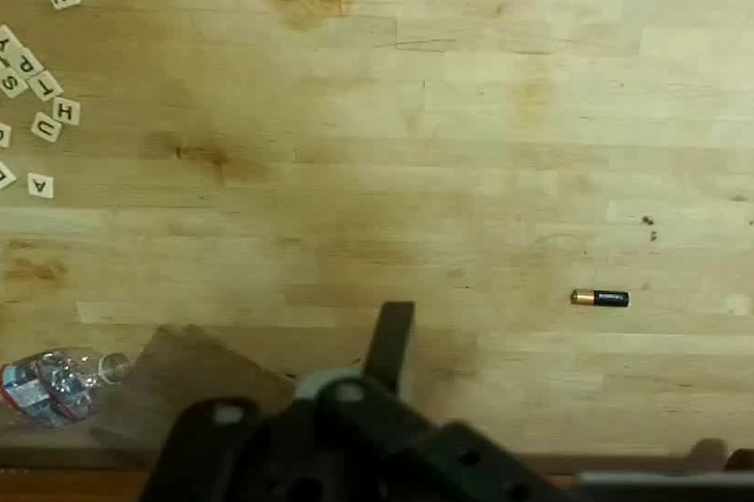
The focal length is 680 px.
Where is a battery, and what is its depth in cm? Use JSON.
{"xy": [601, 297], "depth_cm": 62.0}
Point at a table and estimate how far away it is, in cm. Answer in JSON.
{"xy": [472, 155], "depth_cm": 55.2}
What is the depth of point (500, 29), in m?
0.504
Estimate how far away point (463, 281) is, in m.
0.613
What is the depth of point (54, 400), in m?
0.656
